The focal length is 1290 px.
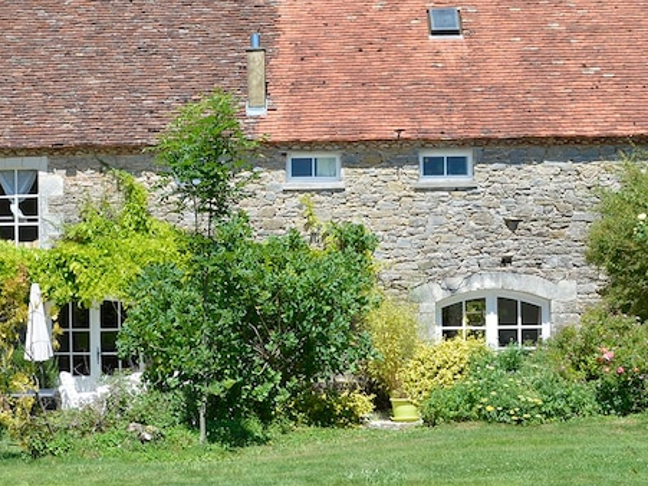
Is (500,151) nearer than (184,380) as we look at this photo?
No

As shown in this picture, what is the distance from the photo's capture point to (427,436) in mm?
14876

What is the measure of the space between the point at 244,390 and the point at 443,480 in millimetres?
3858

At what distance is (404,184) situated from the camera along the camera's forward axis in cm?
1811

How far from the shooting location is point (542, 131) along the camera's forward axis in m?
18.2

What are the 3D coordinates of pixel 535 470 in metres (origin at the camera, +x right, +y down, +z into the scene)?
(1.95, 2.13, 12.33)

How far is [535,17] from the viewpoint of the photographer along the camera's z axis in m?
20.5

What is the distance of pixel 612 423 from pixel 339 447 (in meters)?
3.16

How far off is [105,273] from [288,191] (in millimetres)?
2964

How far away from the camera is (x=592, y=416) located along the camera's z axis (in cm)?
1561

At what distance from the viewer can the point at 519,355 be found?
56.2 ft

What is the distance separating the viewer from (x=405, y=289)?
18.1m

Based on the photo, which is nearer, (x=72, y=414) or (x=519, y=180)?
(x=72, y=414)

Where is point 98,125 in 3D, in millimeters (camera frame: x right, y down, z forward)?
(-3142, -1634, 17840)

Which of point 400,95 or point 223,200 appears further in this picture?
point 400,95

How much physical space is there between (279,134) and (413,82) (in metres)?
2.34

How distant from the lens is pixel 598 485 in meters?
11.5

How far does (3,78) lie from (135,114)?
91.1 inches

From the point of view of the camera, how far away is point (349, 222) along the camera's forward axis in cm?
1803

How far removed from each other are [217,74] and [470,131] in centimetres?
376

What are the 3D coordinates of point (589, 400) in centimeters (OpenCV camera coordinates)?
(313, 187, 1577)
